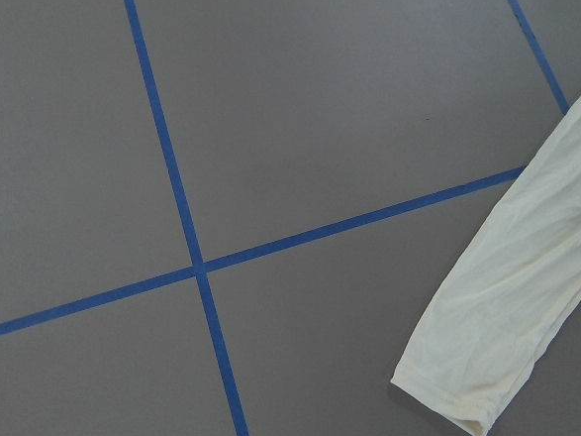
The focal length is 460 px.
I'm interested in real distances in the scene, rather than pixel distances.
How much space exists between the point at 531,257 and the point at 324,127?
0.233 meters

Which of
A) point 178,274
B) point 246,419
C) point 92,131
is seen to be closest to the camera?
point 246,419

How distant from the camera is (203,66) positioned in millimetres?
472

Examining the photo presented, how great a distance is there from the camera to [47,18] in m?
0.481

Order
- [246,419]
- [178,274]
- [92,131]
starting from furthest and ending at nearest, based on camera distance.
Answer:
1. [92,131]
2. [178,274]
3. [246,419]

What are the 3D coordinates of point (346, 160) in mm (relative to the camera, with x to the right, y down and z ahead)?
(55, -57, 451)

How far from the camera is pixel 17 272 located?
0.417m

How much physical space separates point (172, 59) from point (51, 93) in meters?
0.123

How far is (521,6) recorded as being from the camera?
1.643 feet

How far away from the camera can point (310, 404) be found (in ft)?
1.298

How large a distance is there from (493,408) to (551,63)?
1.166ft

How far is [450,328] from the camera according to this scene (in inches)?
16.16

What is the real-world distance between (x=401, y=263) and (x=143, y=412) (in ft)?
0.858

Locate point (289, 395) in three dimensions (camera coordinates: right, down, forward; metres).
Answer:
(-0.001, 0.153, 0.397)

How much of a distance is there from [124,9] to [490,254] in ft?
1.460

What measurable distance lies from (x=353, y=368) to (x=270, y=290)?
100 mm

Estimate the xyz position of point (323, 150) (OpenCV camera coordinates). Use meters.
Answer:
(0.032, -0.067, 0.453)

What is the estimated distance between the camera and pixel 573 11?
0.501 meters

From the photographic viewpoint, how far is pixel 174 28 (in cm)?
48.2

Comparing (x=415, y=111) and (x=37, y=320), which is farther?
(x=415, y=111)

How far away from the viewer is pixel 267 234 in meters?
0.431

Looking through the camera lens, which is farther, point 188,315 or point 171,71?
point 171,71
